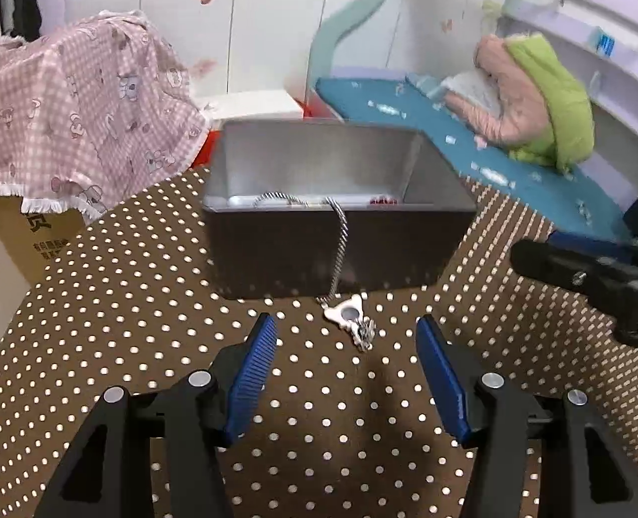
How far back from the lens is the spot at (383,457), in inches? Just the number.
4.9
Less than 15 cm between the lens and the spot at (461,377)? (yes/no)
Yes.
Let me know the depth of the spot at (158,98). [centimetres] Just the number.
82.5
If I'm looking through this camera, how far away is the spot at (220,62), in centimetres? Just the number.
108.1
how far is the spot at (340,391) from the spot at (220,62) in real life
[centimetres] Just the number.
138.2
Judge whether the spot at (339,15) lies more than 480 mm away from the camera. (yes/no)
Yes.
